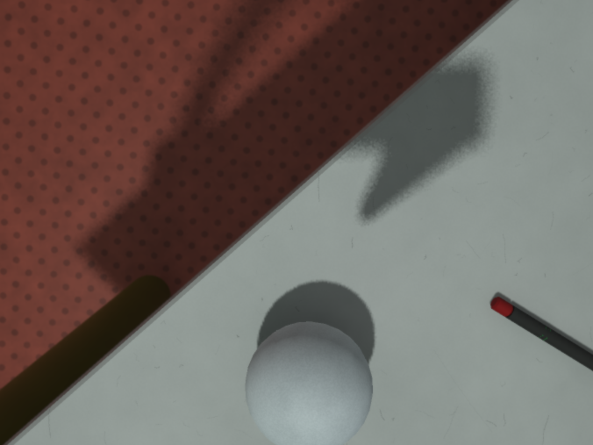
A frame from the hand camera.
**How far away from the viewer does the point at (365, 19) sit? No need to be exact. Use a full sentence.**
From the lens, the point at (365, 19) is about 1.15 m away.

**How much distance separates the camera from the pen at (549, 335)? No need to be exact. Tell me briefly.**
The camera depth at the pen at (549, 335) is 0.27 m.

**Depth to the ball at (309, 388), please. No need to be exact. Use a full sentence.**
Along the camera's viewing axis, the ball at (309, 388) is 0.22 m out.

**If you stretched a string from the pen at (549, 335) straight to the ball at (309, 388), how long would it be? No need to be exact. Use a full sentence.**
The pen at (549, 335) and the ball at (309, 388) are 0.13 m apart.

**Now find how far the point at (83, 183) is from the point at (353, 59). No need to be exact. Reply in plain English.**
Straight-line distance, the point at (353, 59) to the point at (83, 183): 0.62 m.

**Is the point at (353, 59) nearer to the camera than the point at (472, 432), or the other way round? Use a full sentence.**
In the depth comparison of the point at (472, 432) and the point at (353, 59), the closer one is the point at (472, 432).

